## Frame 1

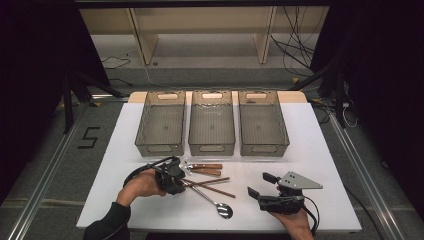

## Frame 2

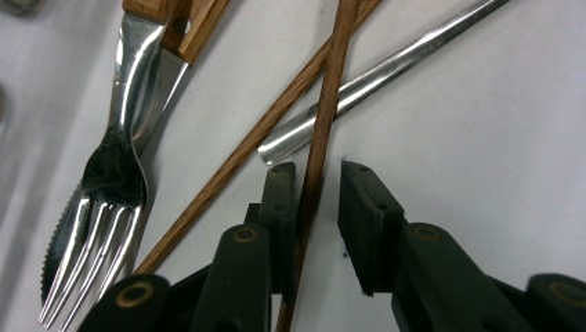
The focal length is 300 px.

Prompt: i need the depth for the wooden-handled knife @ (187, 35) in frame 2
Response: About 10 cm

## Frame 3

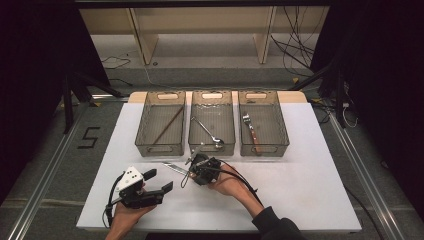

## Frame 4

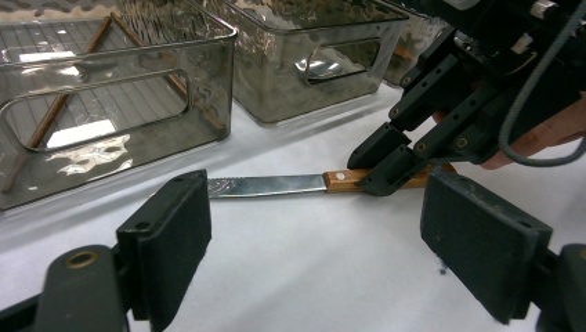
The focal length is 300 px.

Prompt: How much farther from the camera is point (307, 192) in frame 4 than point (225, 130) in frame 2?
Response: 9 cm

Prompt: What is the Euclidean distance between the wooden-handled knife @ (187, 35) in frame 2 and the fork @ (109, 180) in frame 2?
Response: About 6 cm

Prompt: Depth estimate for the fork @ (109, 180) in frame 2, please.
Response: About 11 cm

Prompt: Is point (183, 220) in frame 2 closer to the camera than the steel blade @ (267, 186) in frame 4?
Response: Yes

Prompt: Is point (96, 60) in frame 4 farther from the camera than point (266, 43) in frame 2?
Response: Yes

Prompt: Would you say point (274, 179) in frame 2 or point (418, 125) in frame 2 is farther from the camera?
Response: Point (418, 125) in frame 2

